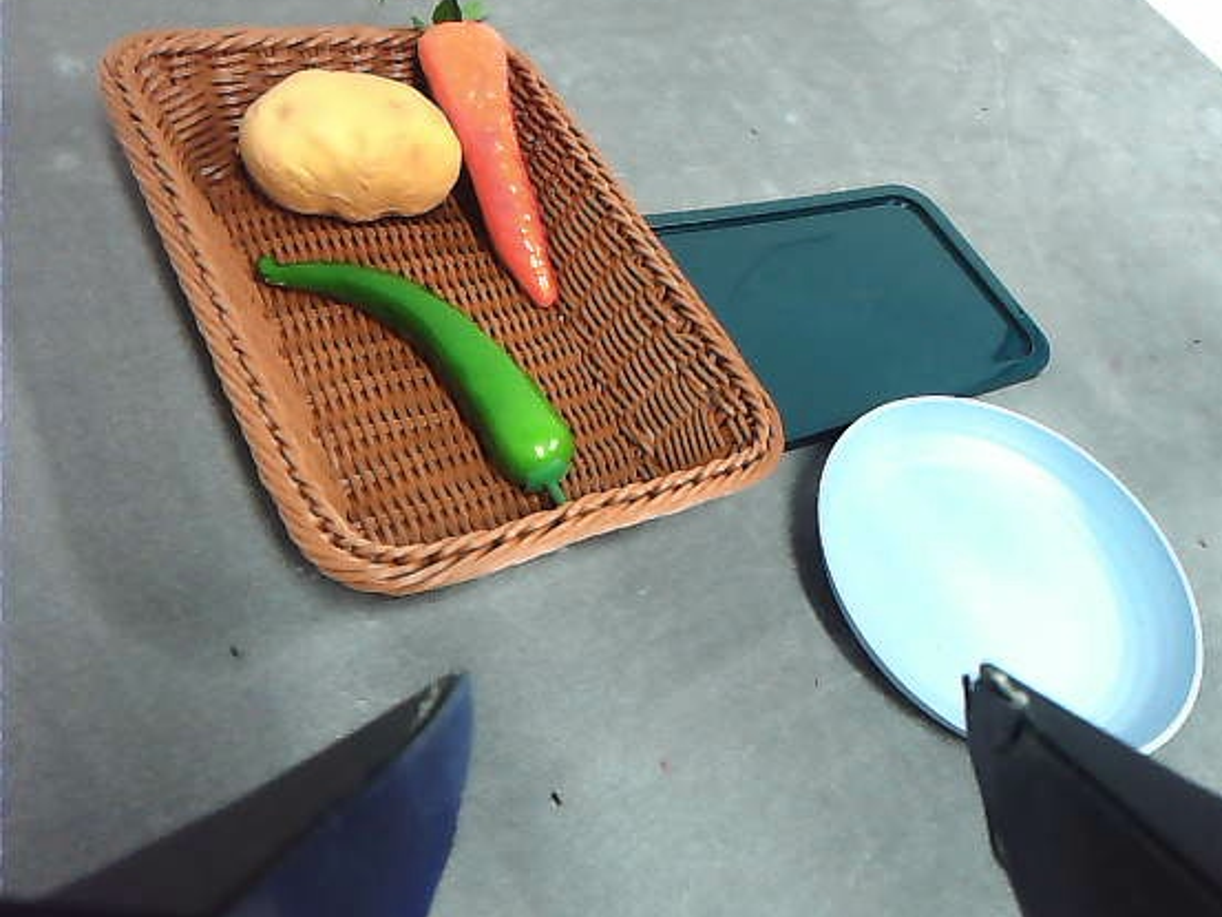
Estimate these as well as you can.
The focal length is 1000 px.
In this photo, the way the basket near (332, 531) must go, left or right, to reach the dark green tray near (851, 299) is right.
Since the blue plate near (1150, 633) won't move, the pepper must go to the right in the image to meet it.
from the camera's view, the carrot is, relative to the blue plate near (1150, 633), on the left.
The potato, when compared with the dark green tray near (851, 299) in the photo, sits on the left.
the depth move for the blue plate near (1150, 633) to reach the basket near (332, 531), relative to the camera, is closer
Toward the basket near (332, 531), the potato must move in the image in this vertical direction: down.
